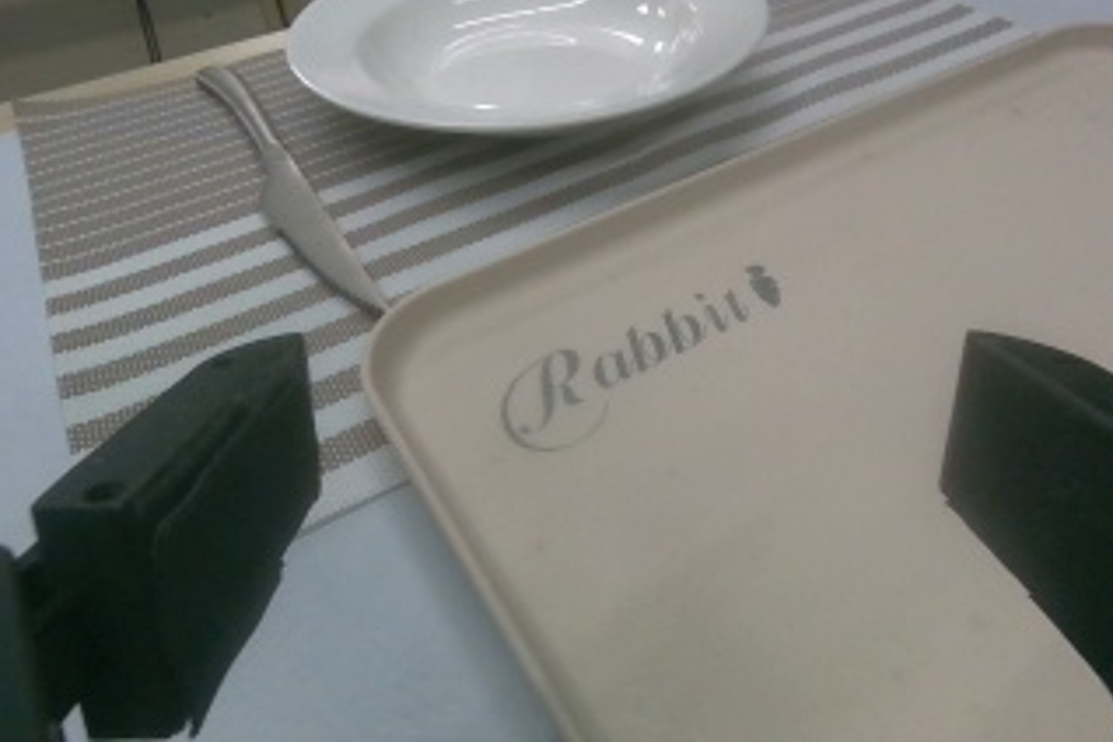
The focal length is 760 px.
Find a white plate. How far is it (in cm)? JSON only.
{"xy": [547, 33], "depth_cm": 38.5}
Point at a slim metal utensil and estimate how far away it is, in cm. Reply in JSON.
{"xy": [292, 204], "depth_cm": 28.9}
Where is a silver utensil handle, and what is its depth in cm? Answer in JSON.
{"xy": [218, 82], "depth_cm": 36.5}
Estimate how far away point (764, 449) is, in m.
0.197
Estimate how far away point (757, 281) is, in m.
0.244
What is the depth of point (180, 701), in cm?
6.4
